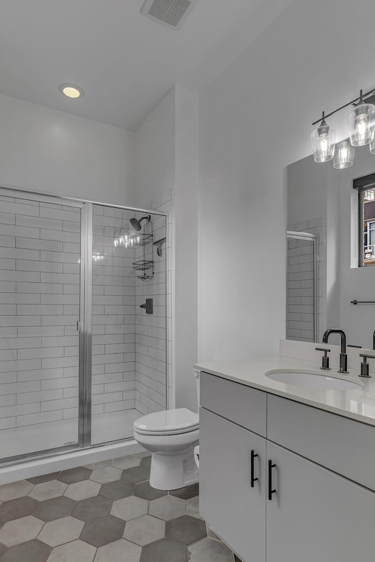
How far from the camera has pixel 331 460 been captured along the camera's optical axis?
3.43 feet

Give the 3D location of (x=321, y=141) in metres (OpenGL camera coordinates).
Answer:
(0.65, 0.67, -1.81)

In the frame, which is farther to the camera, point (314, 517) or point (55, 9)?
point (55, 9)

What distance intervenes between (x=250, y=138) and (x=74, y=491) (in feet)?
8.17

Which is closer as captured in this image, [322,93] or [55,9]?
[322,93]

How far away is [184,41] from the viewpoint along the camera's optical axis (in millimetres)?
2518

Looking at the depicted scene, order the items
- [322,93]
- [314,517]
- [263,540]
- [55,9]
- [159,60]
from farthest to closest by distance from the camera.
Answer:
[159,60] > [55,9] > [322,93] > [263,540] > [314,517]

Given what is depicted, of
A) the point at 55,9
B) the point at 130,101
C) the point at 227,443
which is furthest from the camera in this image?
the point at 130,101

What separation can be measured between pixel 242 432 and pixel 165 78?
2.67 meters

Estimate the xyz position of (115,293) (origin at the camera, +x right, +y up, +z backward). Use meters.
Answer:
(-0.62, -0.12, -3.11)

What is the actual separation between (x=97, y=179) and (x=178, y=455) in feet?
8.54

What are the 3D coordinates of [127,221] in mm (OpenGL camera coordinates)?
(-508, 496, -3111)

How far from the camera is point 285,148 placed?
2122 mm

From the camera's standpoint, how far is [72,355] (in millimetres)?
2861

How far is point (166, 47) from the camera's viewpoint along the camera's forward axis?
2.58 metres

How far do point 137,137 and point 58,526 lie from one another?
332 cm

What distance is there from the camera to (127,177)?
3720mm

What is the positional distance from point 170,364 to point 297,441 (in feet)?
5.92

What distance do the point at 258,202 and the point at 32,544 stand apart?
221cm

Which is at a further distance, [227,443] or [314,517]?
[227,443]

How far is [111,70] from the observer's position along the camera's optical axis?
2.83 meters

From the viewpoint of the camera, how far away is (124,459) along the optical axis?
2613mm

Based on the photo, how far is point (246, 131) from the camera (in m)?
2.46
